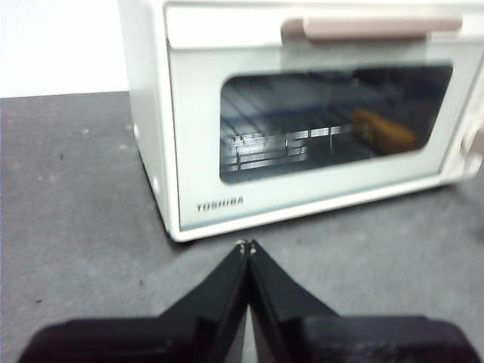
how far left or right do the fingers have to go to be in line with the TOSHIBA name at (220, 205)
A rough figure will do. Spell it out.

twenty-three millimetres left

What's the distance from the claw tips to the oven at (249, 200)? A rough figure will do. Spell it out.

one hundred sixty-eight millimetres

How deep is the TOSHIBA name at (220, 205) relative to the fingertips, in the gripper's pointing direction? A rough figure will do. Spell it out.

one hundred fifty-one millimetres

